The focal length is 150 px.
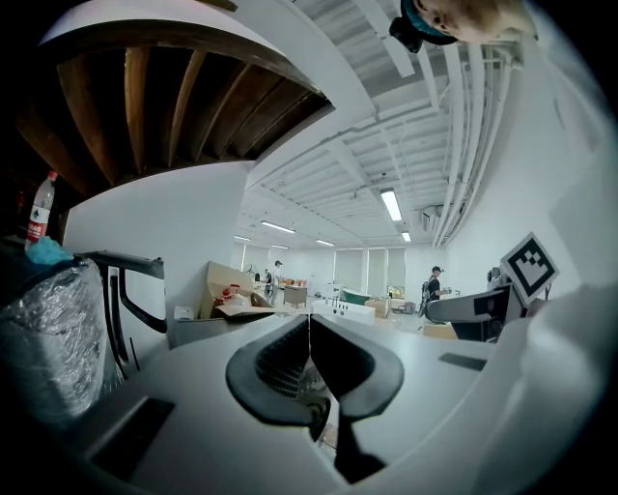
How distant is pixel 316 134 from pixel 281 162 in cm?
58.4

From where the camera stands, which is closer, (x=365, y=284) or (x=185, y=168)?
(x=185, y=168)

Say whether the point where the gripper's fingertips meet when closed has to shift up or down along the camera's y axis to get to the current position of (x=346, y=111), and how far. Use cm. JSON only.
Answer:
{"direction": "up", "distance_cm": 109.0}

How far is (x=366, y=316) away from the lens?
2940mm

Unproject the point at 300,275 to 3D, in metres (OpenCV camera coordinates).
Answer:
(-0.223, 1.239, 5.992)

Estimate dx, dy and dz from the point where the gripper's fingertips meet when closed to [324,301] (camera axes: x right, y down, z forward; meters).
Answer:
(0.488, 1.424, 3.592)

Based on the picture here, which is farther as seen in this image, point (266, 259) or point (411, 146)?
point (266, 259)

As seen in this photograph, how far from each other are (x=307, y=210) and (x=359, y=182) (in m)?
1.742

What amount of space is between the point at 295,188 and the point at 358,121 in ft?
5.746

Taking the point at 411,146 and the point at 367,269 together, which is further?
the point at 367,269

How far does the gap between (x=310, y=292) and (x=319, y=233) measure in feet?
8.890

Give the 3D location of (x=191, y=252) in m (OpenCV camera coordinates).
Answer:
(-1.156, 0.076, 1.259)

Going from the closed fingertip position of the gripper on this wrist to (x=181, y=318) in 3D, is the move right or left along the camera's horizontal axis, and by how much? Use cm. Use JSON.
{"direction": "left", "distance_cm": 94.8}

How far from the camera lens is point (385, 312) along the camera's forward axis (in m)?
3.942

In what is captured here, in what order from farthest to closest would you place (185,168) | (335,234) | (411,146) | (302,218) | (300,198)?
1. (335,234)
2. (302,218)
3. (300,198)
4. (411,146)
5. (185,168)

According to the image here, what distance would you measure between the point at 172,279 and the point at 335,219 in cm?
371.2

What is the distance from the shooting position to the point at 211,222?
1.427 m

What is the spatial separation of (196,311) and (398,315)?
5.417 metres

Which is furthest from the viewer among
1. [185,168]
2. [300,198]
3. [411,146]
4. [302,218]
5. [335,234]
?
[335,234]

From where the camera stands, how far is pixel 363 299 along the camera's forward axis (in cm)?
514.1

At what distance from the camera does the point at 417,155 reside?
1.371m

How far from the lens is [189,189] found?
47.31 inches

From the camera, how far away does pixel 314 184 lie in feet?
7.904

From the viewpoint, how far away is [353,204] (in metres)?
2.964

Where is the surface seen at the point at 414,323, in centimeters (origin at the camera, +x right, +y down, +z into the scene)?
(312.3, 225.0, 334.5)

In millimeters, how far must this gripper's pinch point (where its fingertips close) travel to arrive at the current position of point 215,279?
1557

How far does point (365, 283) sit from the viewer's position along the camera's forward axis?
5.185 m
